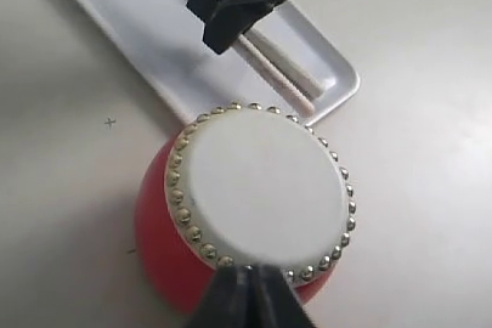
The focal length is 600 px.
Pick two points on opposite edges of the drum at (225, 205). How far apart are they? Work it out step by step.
Real span ~ 13.9 cm
Edges: (135, 214), (352, 194)
Apparent span = sqrt((352 - 135)**2 + (214 - 194)**2) = 218 px
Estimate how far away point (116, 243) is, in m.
0.417
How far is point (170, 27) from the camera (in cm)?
53.3
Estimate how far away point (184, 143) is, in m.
0.352
